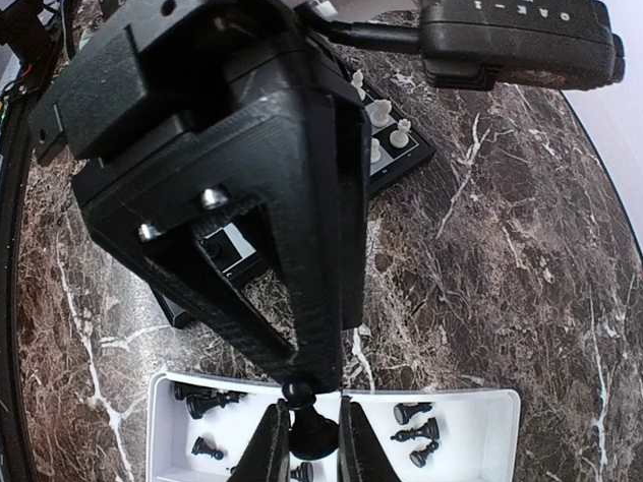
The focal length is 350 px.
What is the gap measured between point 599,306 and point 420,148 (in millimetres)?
257

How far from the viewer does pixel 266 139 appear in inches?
2.38

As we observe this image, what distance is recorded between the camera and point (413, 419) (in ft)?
0.798

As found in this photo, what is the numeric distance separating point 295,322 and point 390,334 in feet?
0.667

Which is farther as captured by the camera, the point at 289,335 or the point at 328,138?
the point at 289,335

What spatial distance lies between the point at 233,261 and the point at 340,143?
0.603 feet

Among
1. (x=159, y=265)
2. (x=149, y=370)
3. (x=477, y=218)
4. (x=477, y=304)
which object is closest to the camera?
(x=159, y=265)

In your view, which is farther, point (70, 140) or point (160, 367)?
point (160, 367)

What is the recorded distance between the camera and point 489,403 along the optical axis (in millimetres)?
249

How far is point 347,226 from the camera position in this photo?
0.116 metres

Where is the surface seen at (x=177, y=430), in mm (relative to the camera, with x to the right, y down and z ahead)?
(-113, 150, 232)

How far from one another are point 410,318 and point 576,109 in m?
0.391

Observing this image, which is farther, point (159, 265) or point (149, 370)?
point (149, 370)

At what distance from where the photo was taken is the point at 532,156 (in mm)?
340

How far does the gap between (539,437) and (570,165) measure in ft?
0.999

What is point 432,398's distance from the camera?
8.54 inches

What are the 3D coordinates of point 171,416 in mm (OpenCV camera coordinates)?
(-115, 136, 229)

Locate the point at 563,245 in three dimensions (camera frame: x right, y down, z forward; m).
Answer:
(0.253, 0.005, 0.306)

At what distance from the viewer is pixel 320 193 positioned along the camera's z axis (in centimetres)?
6.8

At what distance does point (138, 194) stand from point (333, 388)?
0.075 metres

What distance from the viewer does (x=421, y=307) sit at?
280 mm

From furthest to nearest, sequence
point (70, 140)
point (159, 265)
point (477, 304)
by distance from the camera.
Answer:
point (477, 304), point (159, 265), point (70, 140)

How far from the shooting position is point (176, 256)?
3.42 inches
